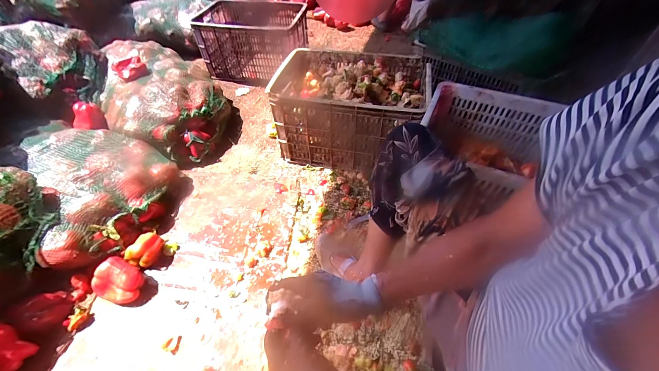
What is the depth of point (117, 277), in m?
0.681
